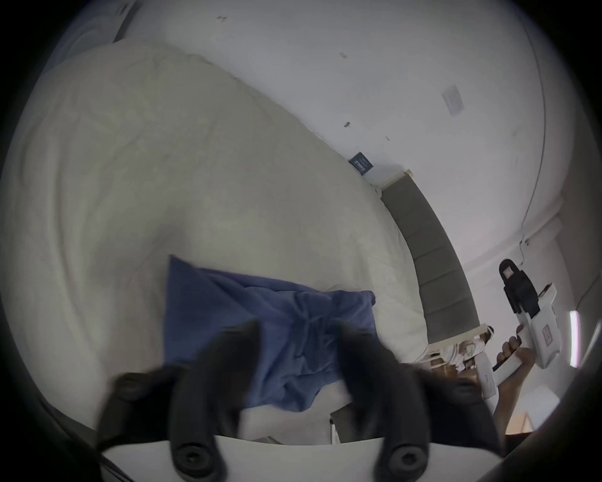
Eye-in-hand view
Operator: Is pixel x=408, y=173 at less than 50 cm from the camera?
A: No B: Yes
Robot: A: No
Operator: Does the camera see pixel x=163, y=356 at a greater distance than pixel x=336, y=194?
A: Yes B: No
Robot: B: No
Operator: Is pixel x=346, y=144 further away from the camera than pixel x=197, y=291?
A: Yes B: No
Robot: A: Yes
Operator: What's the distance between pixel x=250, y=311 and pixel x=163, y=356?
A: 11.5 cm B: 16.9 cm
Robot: A: 11.5 cm
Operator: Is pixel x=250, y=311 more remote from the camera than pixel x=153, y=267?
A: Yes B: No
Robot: A: Yes
